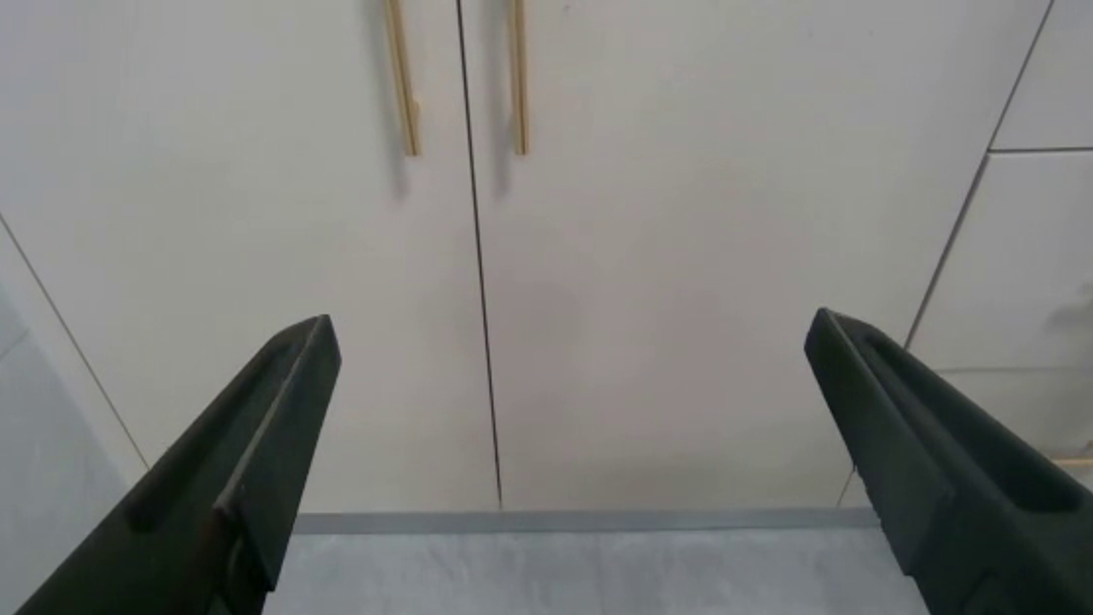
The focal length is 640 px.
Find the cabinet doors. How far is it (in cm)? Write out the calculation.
Location: (690, 256)
Edges: (488, 254), (936, 254)
Apparent span = 936 − 488 = 448 px
Physical span ≈ 37.7 cm
Distance from the camera = focal length × physical span / apparent span = 640 × 37.7 / 448 = 53.9 cm
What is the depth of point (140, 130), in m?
0.460
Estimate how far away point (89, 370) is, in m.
0.601
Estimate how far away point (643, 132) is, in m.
0.466
